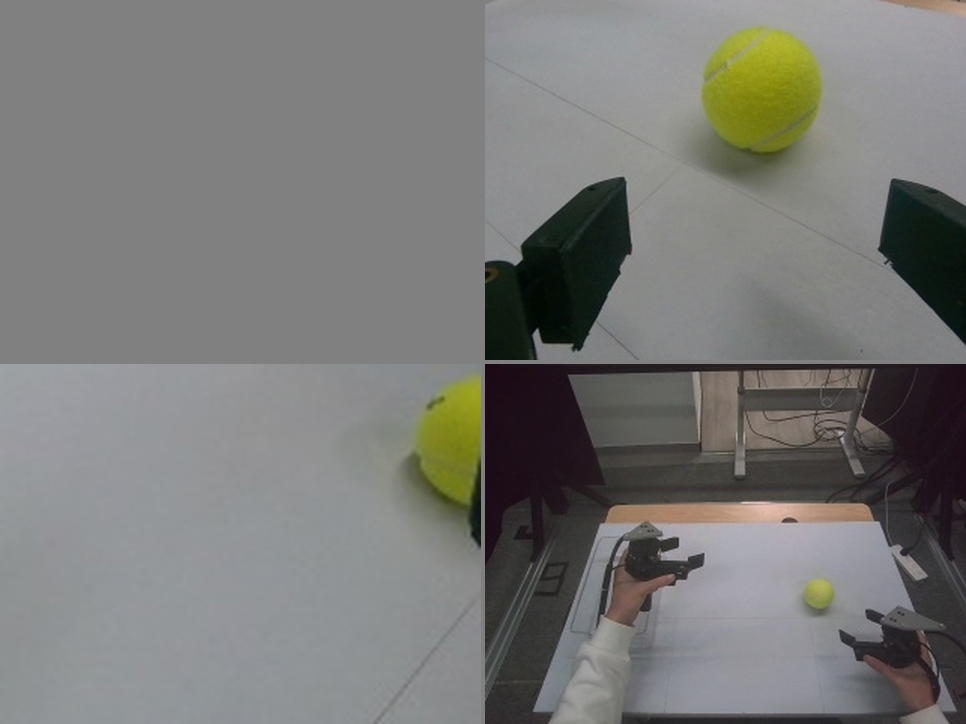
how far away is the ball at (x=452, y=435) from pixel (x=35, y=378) Roughly 20.6 centimeters
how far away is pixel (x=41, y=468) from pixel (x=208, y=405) Roughly 10.4 centimeters
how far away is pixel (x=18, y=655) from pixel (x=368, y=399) Roughly 26.1 centimeters
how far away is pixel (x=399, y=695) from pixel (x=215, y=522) Roughly 10.5 centimeters
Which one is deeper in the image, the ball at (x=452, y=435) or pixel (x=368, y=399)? Pixel (x=368, y=399)
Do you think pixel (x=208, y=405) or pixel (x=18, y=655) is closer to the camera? Pixel (x=18, y=655)
